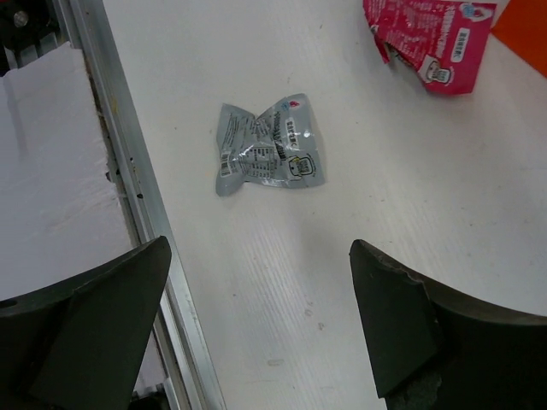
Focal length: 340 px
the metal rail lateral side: left
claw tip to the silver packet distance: 149 mm
